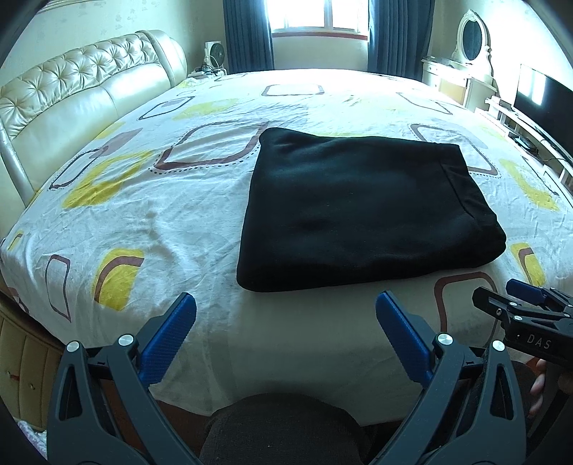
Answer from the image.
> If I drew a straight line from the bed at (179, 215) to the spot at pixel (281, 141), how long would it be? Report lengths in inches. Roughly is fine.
As the crow flies, the bed at (179, 215) to the spot at pixel (281, 141) is 6 inches.
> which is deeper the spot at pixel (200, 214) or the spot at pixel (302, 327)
Of the spot at pixel (200, 214) and the spot at pixel (302, 327), the more distant from the viewpoint is the spot at pixel (200, 214).
